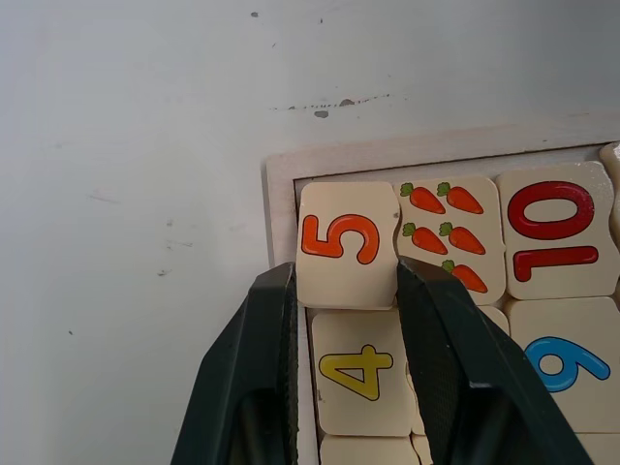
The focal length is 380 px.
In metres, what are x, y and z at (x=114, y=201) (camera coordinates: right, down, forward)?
(-0.066, -0.010, 0.127)

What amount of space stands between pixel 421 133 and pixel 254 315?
0.072m

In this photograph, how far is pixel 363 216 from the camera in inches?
4.26

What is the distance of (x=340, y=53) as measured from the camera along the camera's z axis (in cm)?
11.5

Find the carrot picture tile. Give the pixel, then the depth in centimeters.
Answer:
(449, 232), 10.7 centimeters

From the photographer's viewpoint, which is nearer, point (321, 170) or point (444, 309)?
point (444, 309)

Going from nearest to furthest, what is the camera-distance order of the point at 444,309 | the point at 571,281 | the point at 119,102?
1. the point at 444,309
2. the point at 571,281
3. the point at 119,102

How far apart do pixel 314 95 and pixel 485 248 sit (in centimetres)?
6.7

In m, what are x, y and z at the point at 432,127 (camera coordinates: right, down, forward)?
(0.035, -0.030, 0.110)

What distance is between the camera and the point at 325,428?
0.371ft

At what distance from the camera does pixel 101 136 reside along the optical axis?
0.127 m

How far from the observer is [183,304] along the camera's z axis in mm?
123

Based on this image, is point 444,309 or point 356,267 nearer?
point 444,309

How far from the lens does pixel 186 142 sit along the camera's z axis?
0.122 metres

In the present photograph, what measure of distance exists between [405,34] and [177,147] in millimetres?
78

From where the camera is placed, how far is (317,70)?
116 millimetres

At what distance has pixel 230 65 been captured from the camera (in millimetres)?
120
